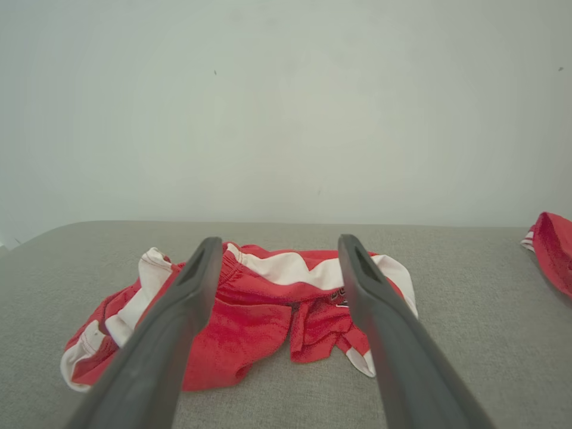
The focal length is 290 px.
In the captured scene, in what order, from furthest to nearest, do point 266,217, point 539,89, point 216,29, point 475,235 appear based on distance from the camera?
point 266,217, point 216,29, point 539,89, point 475,235

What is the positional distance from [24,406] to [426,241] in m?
0.457

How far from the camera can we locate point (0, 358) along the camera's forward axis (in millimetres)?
281

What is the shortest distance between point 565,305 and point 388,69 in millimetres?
413

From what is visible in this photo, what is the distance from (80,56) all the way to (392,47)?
24.74 inches

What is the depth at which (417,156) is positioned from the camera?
0.531 meters

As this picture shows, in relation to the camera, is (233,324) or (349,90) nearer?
(233,324)

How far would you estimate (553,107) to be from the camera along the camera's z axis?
17.67 inches

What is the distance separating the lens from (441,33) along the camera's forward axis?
1.497 feet

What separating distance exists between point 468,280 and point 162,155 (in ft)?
2.083

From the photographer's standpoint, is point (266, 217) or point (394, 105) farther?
point (266, 217)

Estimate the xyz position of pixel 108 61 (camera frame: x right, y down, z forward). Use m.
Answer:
(-0.366, -0.315, 0.624)

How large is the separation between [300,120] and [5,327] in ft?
1.720

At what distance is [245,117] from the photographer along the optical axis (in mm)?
588

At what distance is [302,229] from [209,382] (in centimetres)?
27.7

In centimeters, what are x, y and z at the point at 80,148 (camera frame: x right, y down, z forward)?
(-50.5, -16.3, 73.0)

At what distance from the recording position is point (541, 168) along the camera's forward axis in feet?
1.583

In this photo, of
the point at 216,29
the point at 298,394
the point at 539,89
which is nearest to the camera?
the point at 298,394

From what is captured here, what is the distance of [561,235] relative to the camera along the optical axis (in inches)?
11.43

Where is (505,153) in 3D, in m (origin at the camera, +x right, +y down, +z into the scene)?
(0.373, -0.104, 0.491)

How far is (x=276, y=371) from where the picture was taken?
22.9 centimetres

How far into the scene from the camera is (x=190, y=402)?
216mm

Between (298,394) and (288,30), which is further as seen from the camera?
(288,30)
